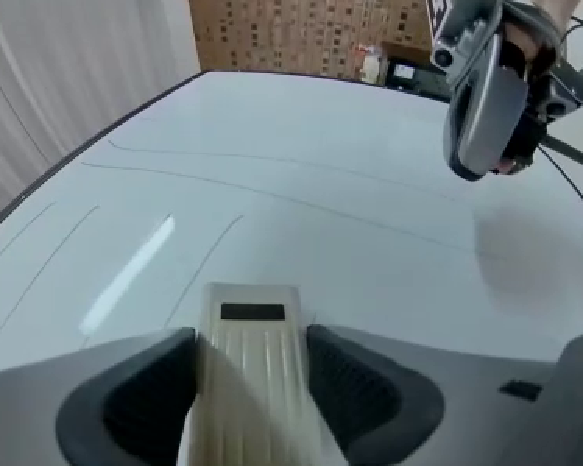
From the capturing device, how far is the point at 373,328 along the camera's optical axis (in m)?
0.156

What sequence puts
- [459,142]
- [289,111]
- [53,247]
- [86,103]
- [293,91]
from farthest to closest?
[86,103] > [293,91] > [289,111] > [53,247] > [459,142]

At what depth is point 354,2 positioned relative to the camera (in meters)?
1.189

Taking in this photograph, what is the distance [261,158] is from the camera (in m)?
0.270

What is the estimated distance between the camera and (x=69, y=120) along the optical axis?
1.026 m

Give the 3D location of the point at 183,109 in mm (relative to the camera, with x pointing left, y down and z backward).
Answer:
(190, -221, -357)

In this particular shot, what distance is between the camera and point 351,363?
7.3cm

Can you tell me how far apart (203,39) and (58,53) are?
3.725ft

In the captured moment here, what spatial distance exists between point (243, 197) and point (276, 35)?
190.5 centimetres

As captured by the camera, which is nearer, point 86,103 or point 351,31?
point 86,103

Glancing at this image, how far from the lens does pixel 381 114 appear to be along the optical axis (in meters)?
0.394

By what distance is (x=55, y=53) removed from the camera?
732mm

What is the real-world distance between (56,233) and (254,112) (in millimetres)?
330

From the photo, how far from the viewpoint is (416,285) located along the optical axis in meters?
0.179

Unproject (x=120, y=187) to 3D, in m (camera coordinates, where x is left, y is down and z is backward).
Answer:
(0.191, -0.048, -0.219)

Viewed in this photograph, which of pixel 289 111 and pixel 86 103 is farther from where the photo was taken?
pixel 86 103

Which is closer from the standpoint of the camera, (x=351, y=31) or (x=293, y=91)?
(x=293, y=91)

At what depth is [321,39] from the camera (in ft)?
4.742

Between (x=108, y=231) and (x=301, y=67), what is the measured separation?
2008mm

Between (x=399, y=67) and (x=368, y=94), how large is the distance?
1056mm

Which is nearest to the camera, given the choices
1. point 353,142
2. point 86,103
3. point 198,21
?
point 353,142

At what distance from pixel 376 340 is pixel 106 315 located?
6.73 inches

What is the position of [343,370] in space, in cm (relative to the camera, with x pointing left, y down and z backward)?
(-1.9, 4.7, -7.6)
